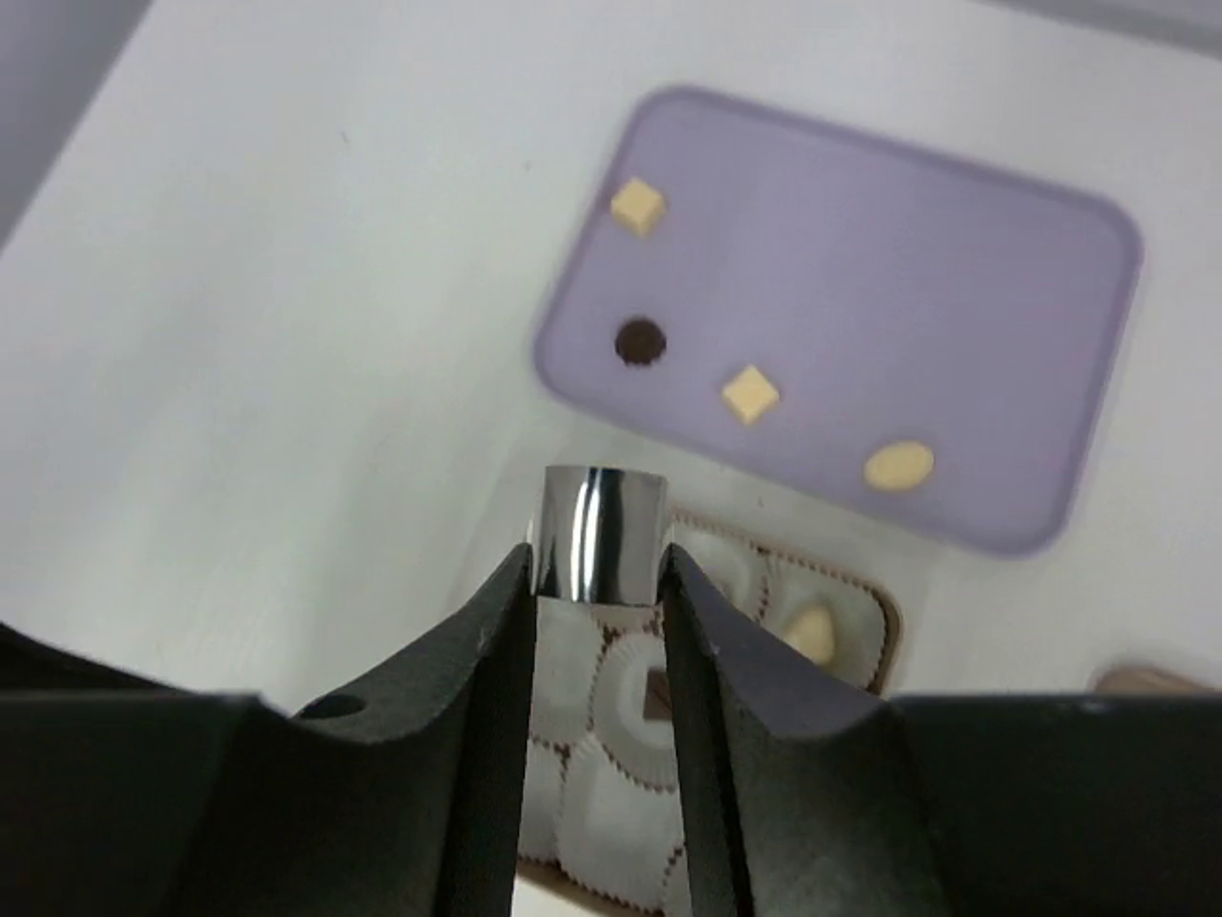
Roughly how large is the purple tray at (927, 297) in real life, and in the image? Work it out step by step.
Actual size ≈ 31.0 cm
Edges: (583, 233), (1101, 392)
Size in the image = √((1101 - 583)² + (392 - 233)²) = 542 px
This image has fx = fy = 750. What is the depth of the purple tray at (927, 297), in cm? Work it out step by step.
Depth = focal length · actual size / size in the image = 750 · 31.0 / 542 = 42.9 cm
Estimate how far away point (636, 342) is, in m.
0.44
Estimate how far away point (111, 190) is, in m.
0.51
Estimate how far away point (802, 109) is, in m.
0.47
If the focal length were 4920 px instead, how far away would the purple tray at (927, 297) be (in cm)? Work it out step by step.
Depth = focal length · actual size / size in the image = 4920 · 31.0 / 542 = 281.4 cm
